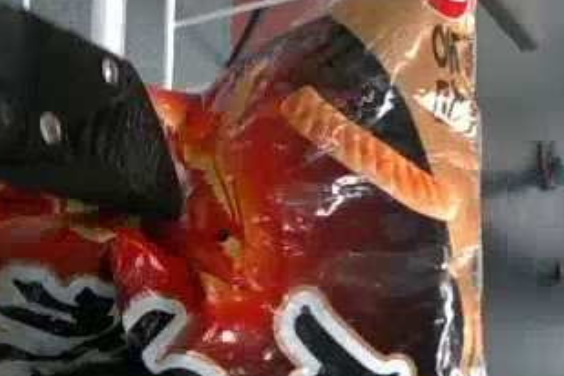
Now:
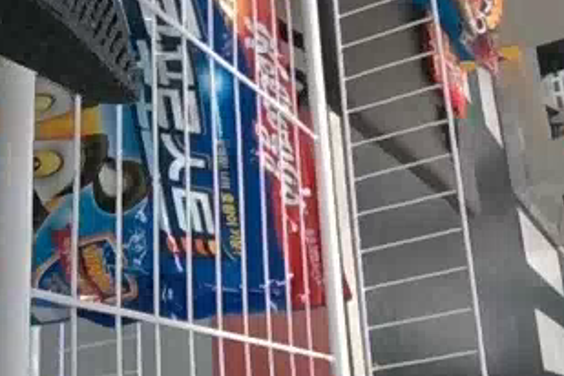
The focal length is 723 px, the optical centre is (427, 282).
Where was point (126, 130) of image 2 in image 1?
out of view
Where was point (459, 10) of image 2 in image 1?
out of view
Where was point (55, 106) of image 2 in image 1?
out of view
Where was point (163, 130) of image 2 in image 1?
out of view
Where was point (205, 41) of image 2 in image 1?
out of view
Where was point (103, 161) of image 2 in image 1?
out of view
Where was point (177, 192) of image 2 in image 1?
out of view
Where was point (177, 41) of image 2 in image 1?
out of view
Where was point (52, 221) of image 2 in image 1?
out of view
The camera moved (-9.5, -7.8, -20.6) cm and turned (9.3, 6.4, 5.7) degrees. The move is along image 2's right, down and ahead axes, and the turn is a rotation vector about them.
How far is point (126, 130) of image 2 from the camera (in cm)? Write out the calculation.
In image 1: out of view, so can't triangulate
Depth ≈ 43.1 cm
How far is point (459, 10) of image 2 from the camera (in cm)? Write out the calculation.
In image 1: out of view, so can't triangulate
Depth ≈ 147.9 cm
